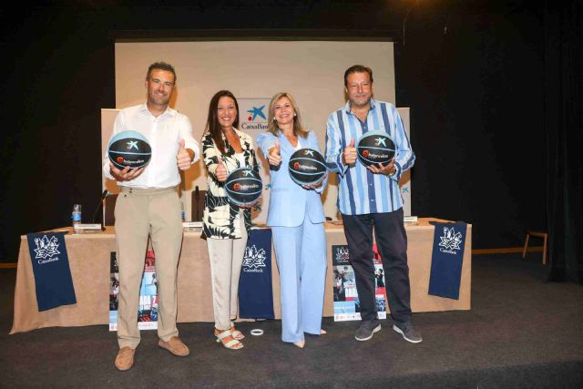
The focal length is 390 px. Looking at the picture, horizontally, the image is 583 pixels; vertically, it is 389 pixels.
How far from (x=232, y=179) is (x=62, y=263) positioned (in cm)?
185

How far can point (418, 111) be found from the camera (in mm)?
6887

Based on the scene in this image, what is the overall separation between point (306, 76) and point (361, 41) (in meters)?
1.13

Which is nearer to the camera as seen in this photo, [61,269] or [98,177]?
[61,269]

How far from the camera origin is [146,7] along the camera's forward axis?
6.41 metres

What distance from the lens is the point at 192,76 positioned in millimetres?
6512

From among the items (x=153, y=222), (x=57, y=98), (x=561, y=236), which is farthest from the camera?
(x=57, y=98)

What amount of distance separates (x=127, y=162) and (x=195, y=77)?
4.57 m

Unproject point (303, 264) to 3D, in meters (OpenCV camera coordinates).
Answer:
(0.09, 0.52, 2.89)

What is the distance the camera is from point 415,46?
6.87 meters

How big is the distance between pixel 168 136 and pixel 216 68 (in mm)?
4211

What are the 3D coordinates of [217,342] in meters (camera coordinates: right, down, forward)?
(-0.56, 1.11, 2.95)

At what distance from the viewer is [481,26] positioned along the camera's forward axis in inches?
279

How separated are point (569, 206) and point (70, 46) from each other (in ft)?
25.3

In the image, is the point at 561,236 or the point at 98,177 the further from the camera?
the point at 98,177

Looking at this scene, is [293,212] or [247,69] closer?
[293,212]

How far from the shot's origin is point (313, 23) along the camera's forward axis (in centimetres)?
658

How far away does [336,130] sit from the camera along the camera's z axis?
297cm

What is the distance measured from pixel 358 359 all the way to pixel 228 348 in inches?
36.5

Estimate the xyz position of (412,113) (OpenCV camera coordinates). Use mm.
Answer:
(2115, -1421, 6879)

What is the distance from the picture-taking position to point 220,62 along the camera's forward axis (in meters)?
6.56

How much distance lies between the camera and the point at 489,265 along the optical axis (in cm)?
598

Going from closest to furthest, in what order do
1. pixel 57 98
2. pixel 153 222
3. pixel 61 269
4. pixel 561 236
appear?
pixel 153 222, pixel 61 269, pixel 561 236, pixel 57 98
